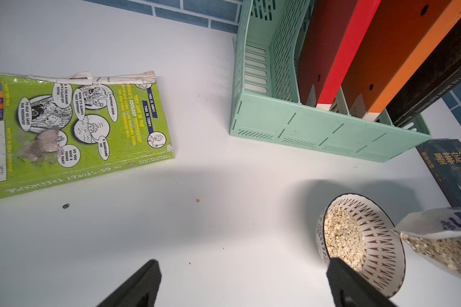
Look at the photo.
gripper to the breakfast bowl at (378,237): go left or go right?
Right.

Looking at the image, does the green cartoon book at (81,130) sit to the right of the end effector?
No.

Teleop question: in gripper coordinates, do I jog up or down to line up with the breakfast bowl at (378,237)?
Down.

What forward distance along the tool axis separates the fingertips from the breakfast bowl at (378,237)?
10.3 cm.

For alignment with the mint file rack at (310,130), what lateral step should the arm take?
10.4 cm to the right.

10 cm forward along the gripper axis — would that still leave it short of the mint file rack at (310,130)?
Yes.

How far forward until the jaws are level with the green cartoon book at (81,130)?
14.1 cm.

